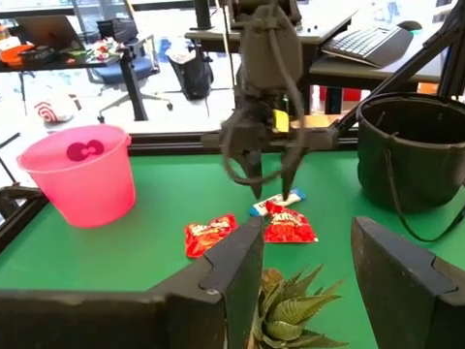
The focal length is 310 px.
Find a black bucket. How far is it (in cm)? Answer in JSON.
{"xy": [423, 132], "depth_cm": 52.7}
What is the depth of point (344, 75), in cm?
87.4
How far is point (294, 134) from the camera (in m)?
0.40
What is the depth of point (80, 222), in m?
0.48
